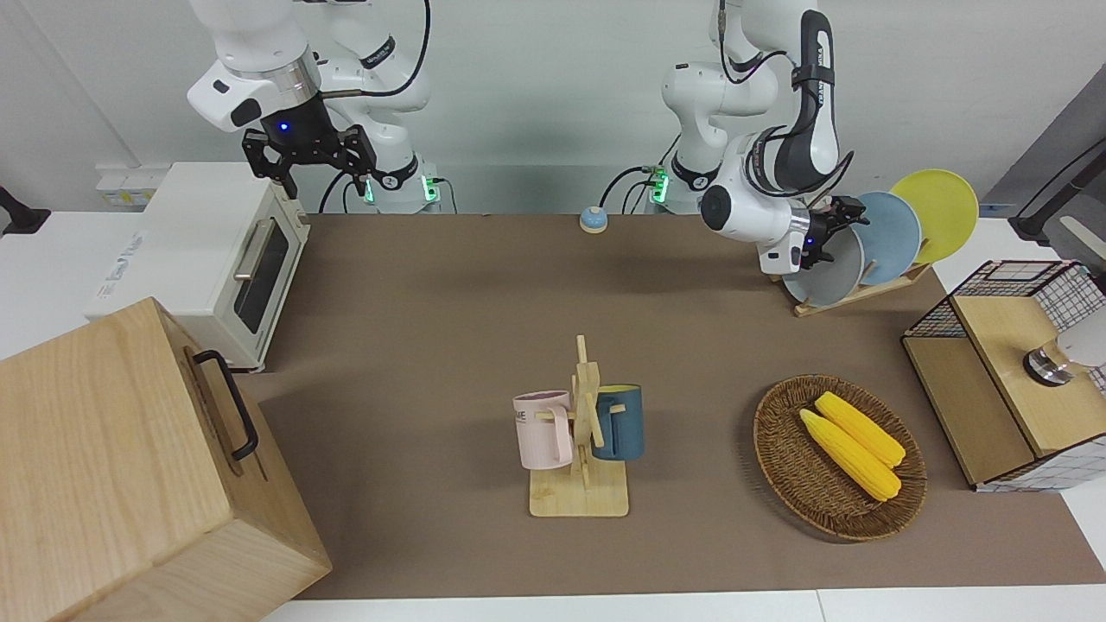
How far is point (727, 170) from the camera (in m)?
0.850
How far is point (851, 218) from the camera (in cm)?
95.9
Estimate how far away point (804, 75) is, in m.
0.766
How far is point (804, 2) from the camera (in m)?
0.785
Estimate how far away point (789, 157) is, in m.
0.771
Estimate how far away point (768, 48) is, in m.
0.821
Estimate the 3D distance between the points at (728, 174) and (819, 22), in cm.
24.2
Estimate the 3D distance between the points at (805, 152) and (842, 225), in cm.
26.3
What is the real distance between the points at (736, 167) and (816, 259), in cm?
31.1
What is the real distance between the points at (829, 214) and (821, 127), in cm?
22.8
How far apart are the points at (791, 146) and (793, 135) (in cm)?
1.9
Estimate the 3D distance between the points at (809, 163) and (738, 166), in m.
0.111
